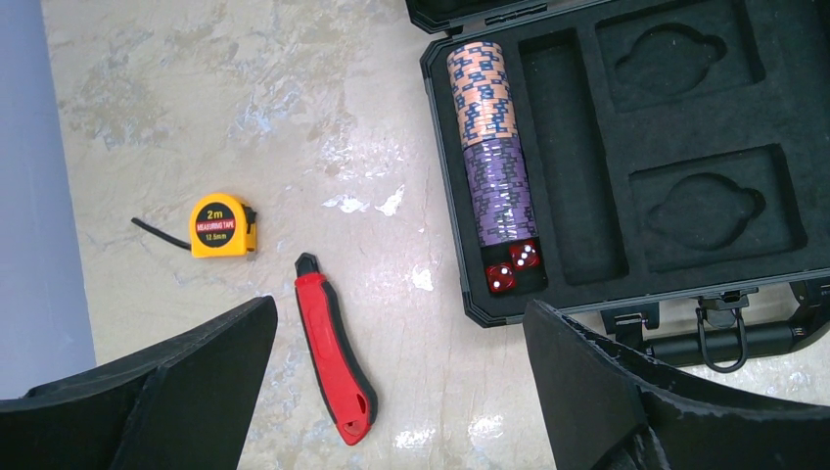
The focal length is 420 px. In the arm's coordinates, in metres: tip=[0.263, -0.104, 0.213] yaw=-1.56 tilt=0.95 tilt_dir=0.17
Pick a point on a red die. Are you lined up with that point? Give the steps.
Red die: at (526, 258)
Where the gripper would land, going straight down: (461, 289)
Gap right in the picture ≈ 0.050 m
Gap up in the picture ≈ 0.023 m
Picture right, in the arm's axes = (cos(yaw), sin(yaw)) = (cos(-1.56), sin(-1.56)) = (0.011, -1.000)
Picture up, in the arm's axes = (-sin(yaw), cos(yaw)) = (1.000, 0.011)
Move = gap right × picture right + gap up × picture up = 0.050 × (0.011, -1.000) + 0.023 × (1.000, 0.011) = (0.024, -0.050) m
Goal = tip + move = (0.263, -0.104) + (0.024, -0.050) = (0.287, -0.154) m
Distance to move = √(0.024² + (-0.050)²) = 0.055 m
Lined up (within 0.02 m)? 0.055 ≥ 0.02, so no
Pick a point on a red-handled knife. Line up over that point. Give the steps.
Red-handled knife: at (349, 397)
Where the gripper would land, going straight down: (461, 289)
Gap right in the picture ≈ -0.088 m
Gap up in the picture ≈ -0.087 m
Picture right, in the arm's axes = (cos(yaw), sin(yaw)) = (cos(-1.56), sin(-1.56)) = (0.011, -1.000)
Picture up, in the arm's axes = (-sin(yaw), cos(yaw)) = (1.000, 0.011)
Move = gap right × picture right + gap up × picture up = -0.088 × (0.011, -1.000) + (-0.087) × (1.000, 0.011) = (-0.088, 0.087) m
Goal = tip + move = (0.263, -0.104) + (-0.088, 0.087) = (0.175, -0.017) m
Distance to move = √((-0.088)² + 0.087²) = 0.124 m
Lined up to begin with (within 0.02 m)? 0.124 ≥ 0.02, so no
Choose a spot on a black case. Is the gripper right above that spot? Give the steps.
Black case: at (672, 92)
Where the gripper would land, going straight down: (461, 289)
Gap right in the picture ≈ 0.153 m
Gap up in the picture ≈ 0.139 m
Picture right, in the arm's axes = (cos(yaw), sin(yaw)) = (cos(-1.56), sin(-1.56)) = (0.011, -1.000)
Picture up, in the arm's axes = (-sin(yaw), cos(yaw)) = (1.000, 0.011)
Move = gap right × picture right + gap up × picture up = 0.153 × (0.011, -1.000) + 0.139 × (1.000, 0.011) = (0.141, -0.151) m
Goal = tip + move = (0.263, -0.104) + (0.141, -0.151) = (0.404, -0.255) m
Distance to move = √(0.141² + (-0.151)²) = 0.207 m
Lined up (within 0.02 m)? 0.207 ≥ 0.02, so no
